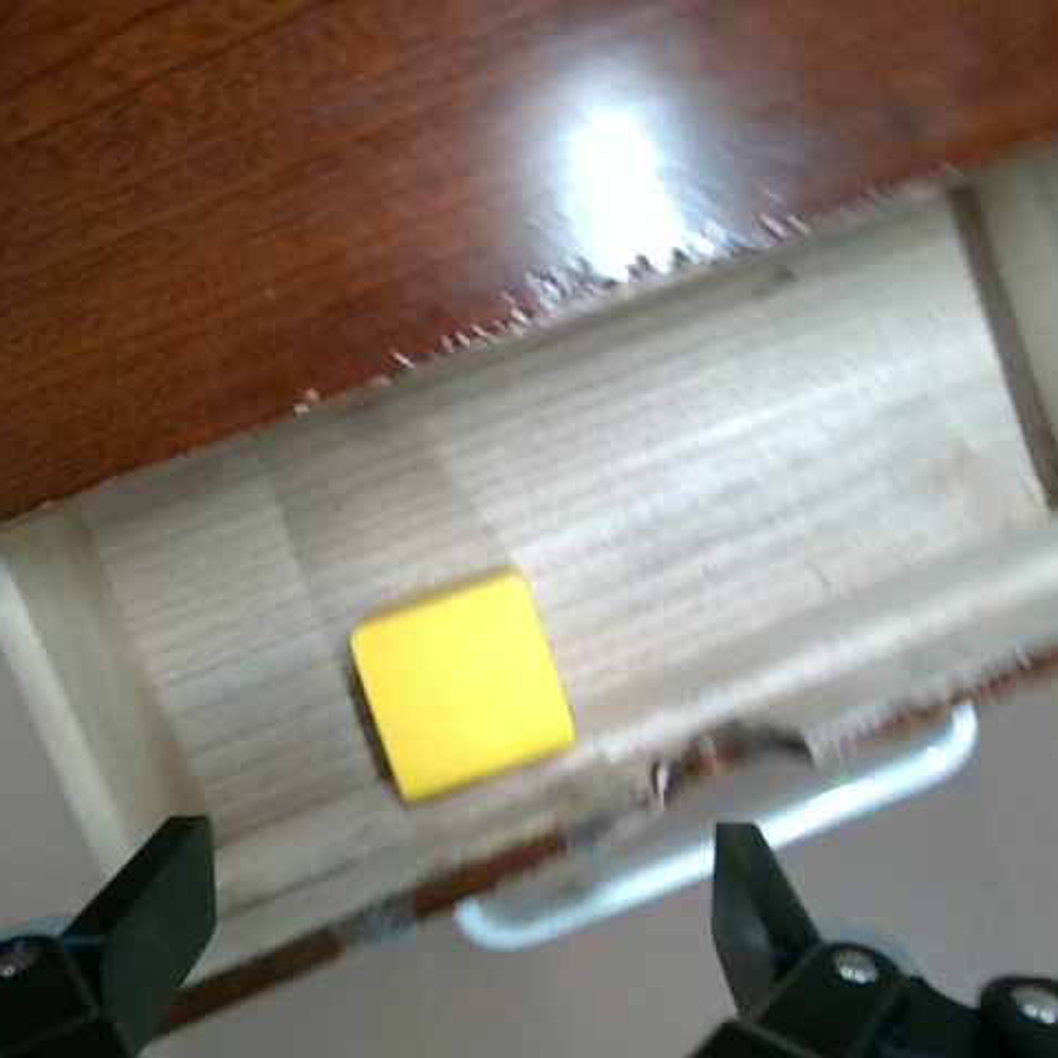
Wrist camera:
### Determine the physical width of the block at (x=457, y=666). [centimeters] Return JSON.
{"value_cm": 4.9}

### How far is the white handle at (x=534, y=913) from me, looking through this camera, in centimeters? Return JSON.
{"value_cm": 24.8}

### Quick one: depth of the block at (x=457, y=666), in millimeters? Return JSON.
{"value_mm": 224}

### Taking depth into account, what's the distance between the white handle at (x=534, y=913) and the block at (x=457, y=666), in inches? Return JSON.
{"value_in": 3.2}

